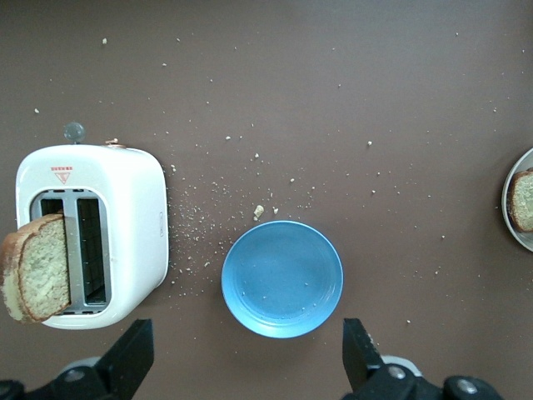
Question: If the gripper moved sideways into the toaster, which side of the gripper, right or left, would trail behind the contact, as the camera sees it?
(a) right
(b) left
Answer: (a) right

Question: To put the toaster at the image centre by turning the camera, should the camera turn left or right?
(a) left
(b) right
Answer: (a) left

